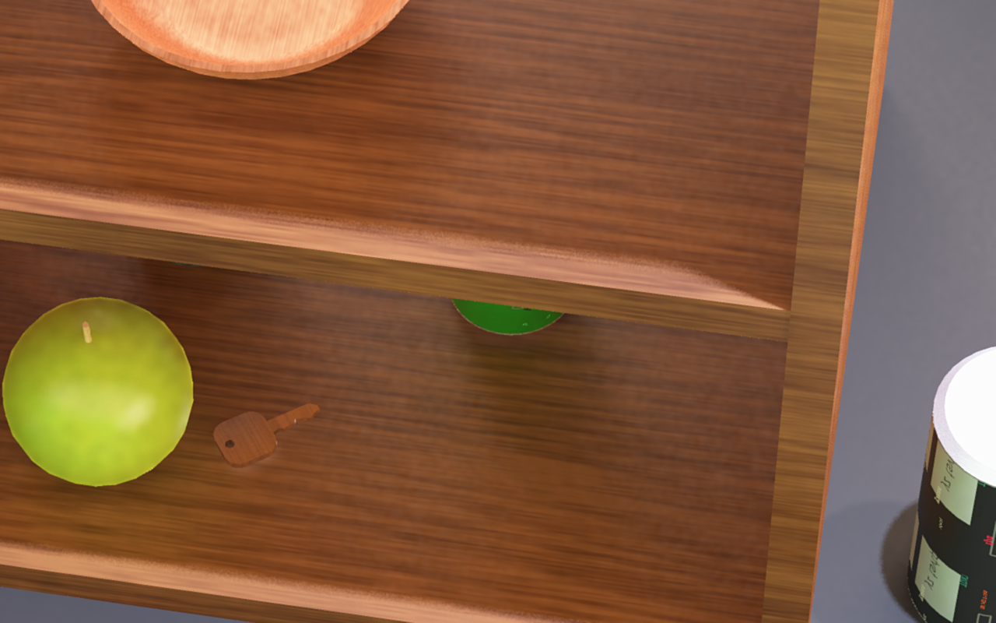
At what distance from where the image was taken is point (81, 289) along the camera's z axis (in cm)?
140.9

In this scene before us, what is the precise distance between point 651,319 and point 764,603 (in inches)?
6.84

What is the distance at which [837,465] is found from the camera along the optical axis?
4.500 ft

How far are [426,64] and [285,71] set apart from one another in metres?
0.060

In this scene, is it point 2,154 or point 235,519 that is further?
point 235,519

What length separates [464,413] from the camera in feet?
4.490

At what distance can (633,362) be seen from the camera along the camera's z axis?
138.2 cm

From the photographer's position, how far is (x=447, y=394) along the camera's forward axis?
54.10 inches

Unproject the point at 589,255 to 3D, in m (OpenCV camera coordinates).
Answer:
(0.031, -0.019, 1.123)

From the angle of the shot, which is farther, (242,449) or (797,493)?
(242,449)

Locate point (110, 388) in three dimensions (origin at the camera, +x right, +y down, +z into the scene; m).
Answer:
(-0.150, 0.030, 1.300)

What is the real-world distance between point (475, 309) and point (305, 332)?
73 mm

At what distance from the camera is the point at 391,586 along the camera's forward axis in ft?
4.330

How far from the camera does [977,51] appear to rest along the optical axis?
150.3 centimetres

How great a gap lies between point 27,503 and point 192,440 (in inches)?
2.80

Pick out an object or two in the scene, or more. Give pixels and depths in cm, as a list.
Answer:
- key (256, 434): 136.0 cm

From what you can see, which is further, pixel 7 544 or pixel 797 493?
pixel 7 544

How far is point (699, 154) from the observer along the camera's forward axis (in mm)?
1148
